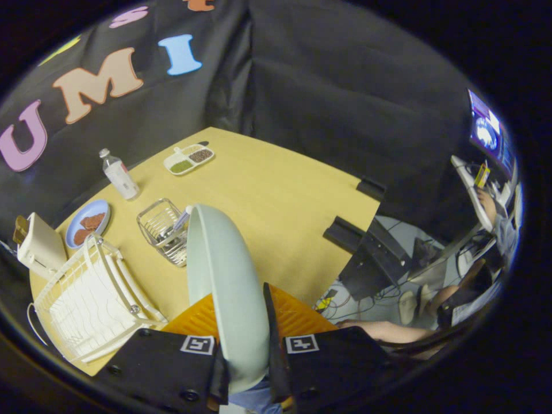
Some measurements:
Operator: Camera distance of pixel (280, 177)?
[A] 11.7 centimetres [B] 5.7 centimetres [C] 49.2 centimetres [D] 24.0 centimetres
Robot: [C]
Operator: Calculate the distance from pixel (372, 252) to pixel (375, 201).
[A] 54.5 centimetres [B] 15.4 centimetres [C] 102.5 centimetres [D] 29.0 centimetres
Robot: [B]
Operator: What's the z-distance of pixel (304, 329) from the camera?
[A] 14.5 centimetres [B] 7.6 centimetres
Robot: [B]
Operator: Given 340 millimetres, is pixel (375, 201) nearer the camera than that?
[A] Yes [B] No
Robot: [B]
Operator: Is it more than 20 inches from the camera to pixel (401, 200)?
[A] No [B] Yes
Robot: [B]
